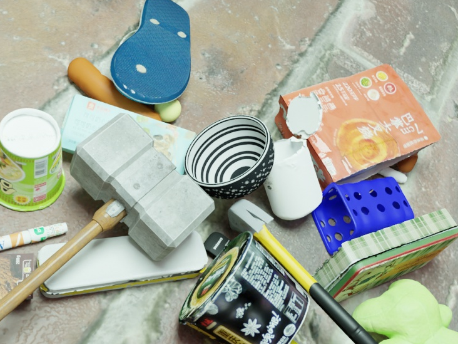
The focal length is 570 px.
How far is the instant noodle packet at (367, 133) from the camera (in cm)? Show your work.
Opposite edges: (284, 138), (402, 79)
Real span ≈ 20.9 cm
Span in pixels = √((402 − 284)² + (138 − 79)²) = 132 px
Distance from the camera = focal length × real span / span in pixels = 570 × 20.9 / 132 = 90.2 cm
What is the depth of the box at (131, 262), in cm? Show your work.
Opposite edges: (39, 264), (203, 245)
Real span ≈ 20.6 cm
Span in pixels = √((203 − 39)² + (264 − 245)²) = 165 px
Distance from the camera = focal length × real span / span in pixels = 570 × 20.6 / 165 = 71.2 cm
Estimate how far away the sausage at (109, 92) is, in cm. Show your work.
Opposite edges: (76, 57), (160, 120)
Real span ≈ 15.3 cm
Span in pixels = √((160 − 76)² + (120 − 57)²) = 105 px
Distance from the camera = focal length × real span / span in pixels = 570 × 15.3 / 105 = 83.1 cm
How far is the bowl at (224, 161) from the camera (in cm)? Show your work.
Opposite edges: (184, 157), (274, 157)
Real span ≈ 11.9 cm
Span in pixels = 274 − 184 = 90 px
Distance from the camera = focal length × real span / span in pixels = 570 × 11.9 / 90 = 75.4 cm
